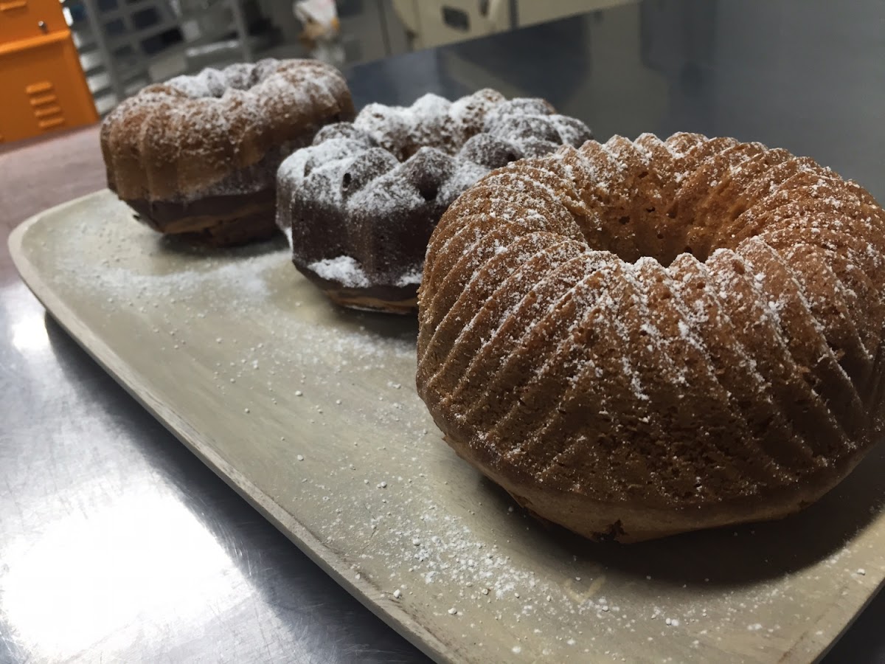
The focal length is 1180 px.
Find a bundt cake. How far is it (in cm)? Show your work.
Pixel: (399, 187)
Edge pixels: (293, 257), (543, 100)
Span in the image = √((543 - 293)² + (257 - 100)²) = 295 px
Actual span ≈ 16.5 cm
Distance = focal length · actual span / span in the image = 1180 · 16.5 / 295 = 66.0 cm
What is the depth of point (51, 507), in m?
0.60
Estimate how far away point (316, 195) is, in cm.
66.2
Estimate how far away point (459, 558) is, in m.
0.52
